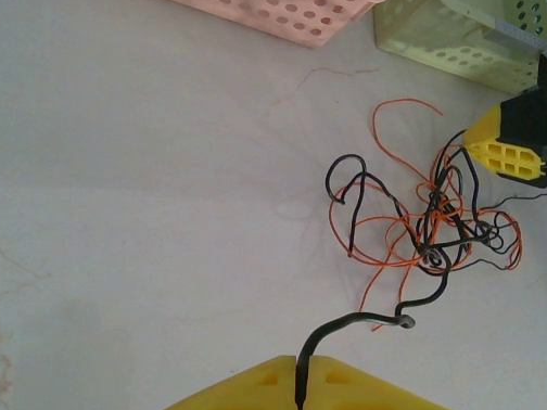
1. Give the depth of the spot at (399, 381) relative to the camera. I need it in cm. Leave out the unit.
31.4
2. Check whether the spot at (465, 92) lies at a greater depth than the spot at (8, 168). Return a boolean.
true
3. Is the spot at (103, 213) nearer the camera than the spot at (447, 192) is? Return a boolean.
true
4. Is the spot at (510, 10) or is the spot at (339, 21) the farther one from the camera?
spot at (510, 10)
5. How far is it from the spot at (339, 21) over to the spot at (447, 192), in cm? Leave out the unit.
17.9
